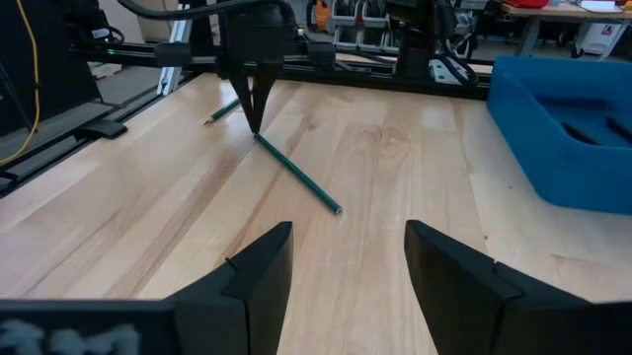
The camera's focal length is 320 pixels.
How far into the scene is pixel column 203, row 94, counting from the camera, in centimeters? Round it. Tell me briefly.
The camera is separated from pixel column 203, row 94 by 48 cm.

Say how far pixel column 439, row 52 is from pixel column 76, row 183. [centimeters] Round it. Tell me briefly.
Taking depth into account, pixel column 439, row 52 and pixel column 76, row 183 are 50 cm apart.

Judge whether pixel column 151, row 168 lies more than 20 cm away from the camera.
yes

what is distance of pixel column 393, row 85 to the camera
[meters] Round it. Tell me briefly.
The camera is separated from pixel column 393, row 85 by 0.49 m.

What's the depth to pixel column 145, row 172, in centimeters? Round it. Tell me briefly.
The distance from the camera to pixel column 145, row 172 is 32 cm.

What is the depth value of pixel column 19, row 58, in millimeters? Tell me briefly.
Pixel column 19, row 58 sits 1879 mm from the camera.

